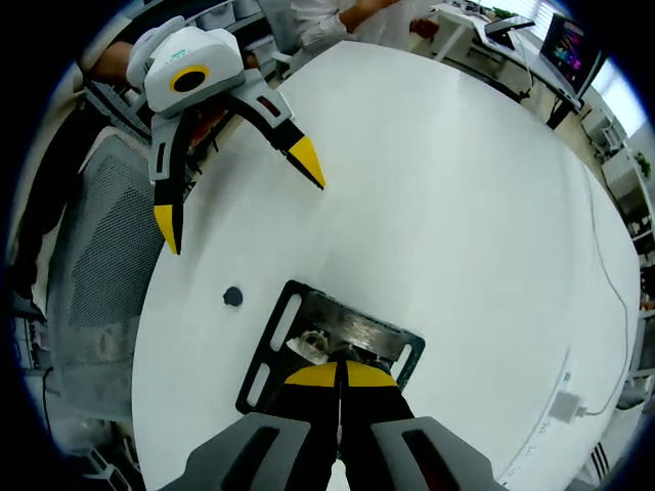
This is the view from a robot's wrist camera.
In this picture, how far from the camera is point (205, 325)? Roughly is fine.
Answer: 187 millimeters
From this vantage point, how far off is point (498, 129)? Roughly is fine.
Answer: 222 millimeters
Please verify whether the lens is less than 90 millimeters from point (487, 356). Write 1 for yes and 0 for no.
Answer: 0
Say the depth of point (412, 184). Roughly is fine.
Answer: 205 millimeters
the depth at point (488, 337)? Roughly is fine.
Answer: 169 millimeters
What's the camera's distance to point (318, 193)? Roughly is fine.
Answer: 208 millimeters
What depth does the camera see point (500, 123) at? Roughly is fine.
Answer: 225 millimeters
